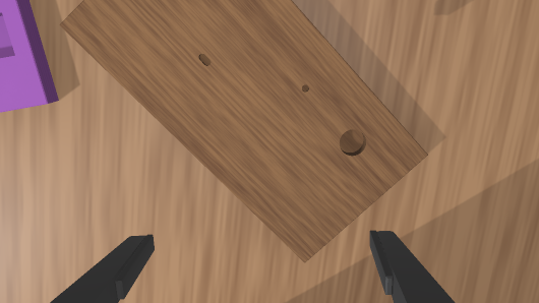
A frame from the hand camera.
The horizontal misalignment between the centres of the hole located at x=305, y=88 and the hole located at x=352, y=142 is 4 cm.
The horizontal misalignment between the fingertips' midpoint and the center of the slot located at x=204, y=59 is 7 cm.
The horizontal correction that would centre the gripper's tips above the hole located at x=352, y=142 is 5 cm.
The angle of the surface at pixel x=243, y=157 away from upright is 90°.
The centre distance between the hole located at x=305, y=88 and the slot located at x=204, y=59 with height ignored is 6 cm.
